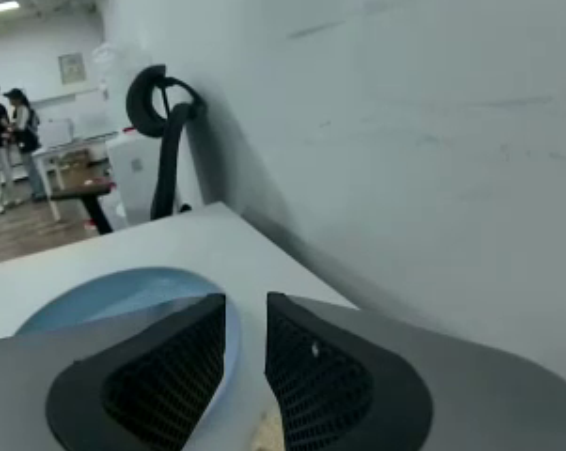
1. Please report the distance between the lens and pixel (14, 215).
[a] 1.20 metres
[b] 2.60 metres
[b] 2.60 metres
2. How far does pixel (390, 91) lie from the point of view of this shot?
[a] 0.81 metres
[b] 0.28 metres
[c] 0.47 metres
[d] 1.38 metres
[b] 0.28 metres
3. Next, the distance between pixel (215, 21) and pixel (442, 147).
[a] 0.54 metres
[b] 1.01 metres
[a] 0.54 metres
